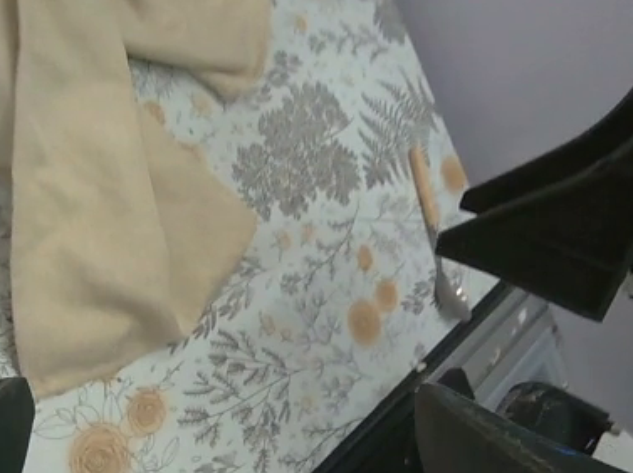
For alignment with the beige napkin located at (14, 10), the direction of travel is left.
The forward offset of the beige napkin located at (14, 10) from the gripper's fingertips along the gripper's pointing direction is 271 millimetres.
